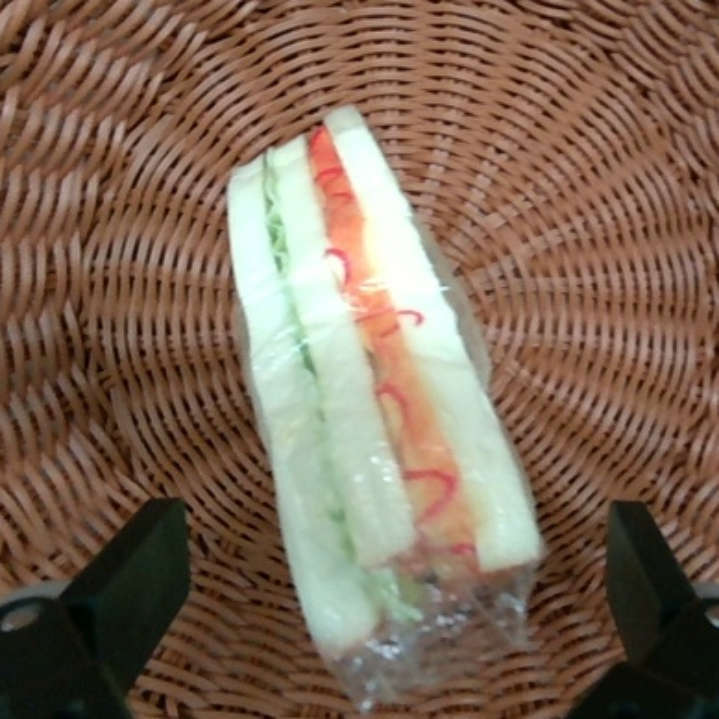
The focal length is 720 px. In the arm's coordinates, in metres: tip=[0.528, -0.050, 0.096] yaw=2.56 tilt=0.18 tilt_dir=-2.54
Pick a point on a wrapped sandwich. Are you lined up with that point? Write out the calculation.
Wrapped sandwich: at (370, 407)
Where the gripper would land: (402, 514)
Gap right in the image ≈ -0.007 m
Gap up in the image ≈ 0.027 m
Image right, in the arm's axes = (cos(yaw), sin(yaw)) = (cos(2.56), sin(2.56)) = (-0.836, 0.549)
Image up, in the arm's axes = (-sin(yaw), cos(yaw)) = (-0.549, -0.836)
Move = gap right × image right + gap up × image up = -0.007 × (-0.836, 0.549) + 0.027 × (-0.549, -0.836) = (-0.009, -0.026) m
New position = tip + move = (0.528, -0.050) + (-0.009, -0.026) = (0.519, -0.076) m
Length of the move = √((-0.009)² + (-0.026)²) = 0.028 m
Lined up (within 0.02 m)? 0.028 ≥ 0.02, so no
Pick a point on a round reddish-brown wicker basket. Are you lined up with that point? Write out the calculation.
Round reddish-brown wicker basket: at (673, 167)
Where the gripper would land: (402, 514)
Gap right in the image ≈ 0.095 m
Gap up in the image ≈ 0.094 m
Image right, in the arm's axes = (cos(yaw), sin(yaw)) = (cos(2.56), sin(2.56)) = (-0.836, 0.549)
Image up, in the arm's axes = (-sin(yaw), cos(yaw)) = (-0.549, -0.836)
Move = gap right × image right + gap up × image up = 0.095 × (-0.836, 0.549) + 0.094 × (-0.549, -0.836) = (-0.131, -0.026) m
New position = tip + move = (0.528, -0.050) + (-0.131, -0.026) = (0.397, -0.076) m
Length of the move = √((-0.131)² + (-0.026)²) = 0.134 m
Lined up (within 0.02 m)? 0.134 ≥ 0.02, so no
